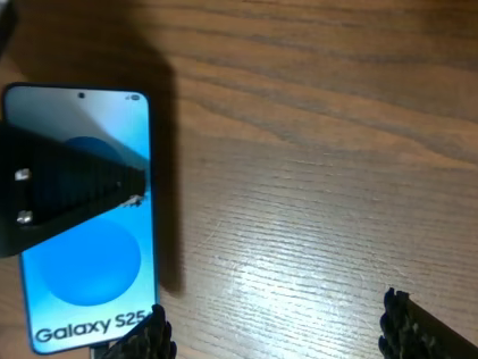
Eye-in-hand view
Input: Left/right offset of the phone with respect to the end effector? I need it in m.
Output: left by 0.108 meters
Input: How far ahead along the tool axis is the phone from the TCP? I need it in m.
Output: 0.114 meters
